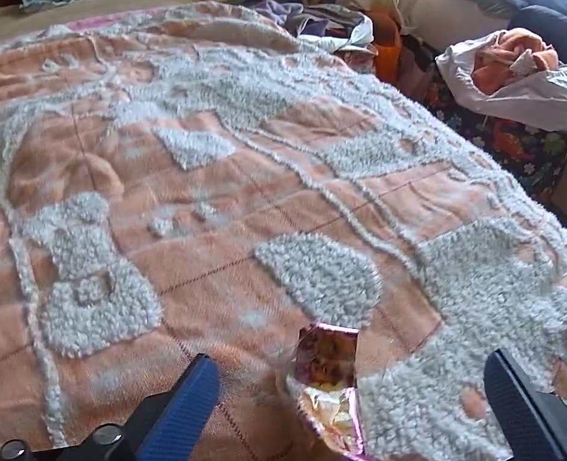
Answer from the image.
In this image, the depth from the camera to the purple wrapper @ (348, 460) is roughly 83mm.
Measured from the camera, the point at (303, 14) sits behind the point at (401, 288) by 961mm.
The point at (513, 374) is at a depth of 82mm.
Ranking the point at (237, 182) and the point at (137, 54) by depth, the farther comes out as the point at (137, 54).
